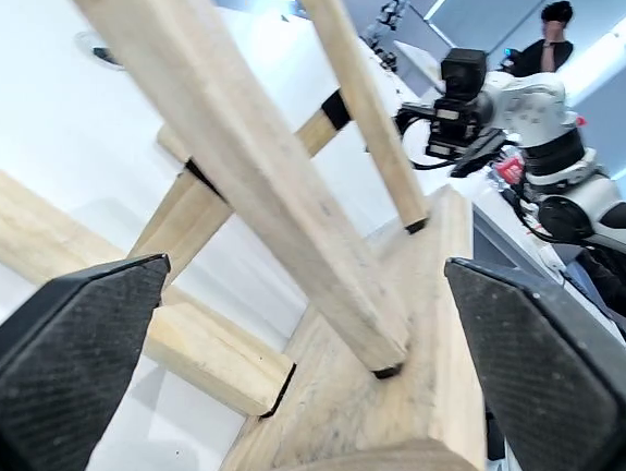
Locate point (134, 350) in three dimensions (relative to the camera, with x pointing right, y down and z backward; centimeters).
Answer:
(-4.7, 3.0, -8.7)

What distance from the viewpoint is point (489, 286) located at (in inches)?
3.30

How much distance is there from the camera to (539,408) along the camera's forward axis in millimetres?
77

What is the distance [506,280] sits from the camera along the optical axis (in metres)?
0.078

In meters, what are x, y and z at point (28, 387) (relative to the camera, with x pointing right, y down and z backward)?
(-0.057, 0.031, -0.065)

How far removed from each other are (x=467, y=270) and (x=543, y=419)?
0.039 m

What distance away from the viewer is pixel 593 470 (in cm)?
6.7

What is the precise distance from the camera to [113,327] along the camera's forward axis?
0.257 feet

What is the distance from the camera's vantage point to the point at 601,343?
71 millimetres

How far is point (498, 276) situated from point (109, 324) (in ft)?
0.310

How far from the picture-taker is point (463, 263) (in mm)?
99

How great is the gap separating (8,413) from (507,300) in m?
0.108

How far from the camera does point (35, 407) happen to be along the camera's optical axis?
6.7cm

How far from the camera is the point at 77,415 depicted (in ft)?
0.241

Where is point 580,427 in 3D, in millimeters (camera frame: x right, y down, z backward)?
(58, 42, -70)

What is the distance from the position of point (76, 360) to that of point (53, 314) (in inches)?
0.48
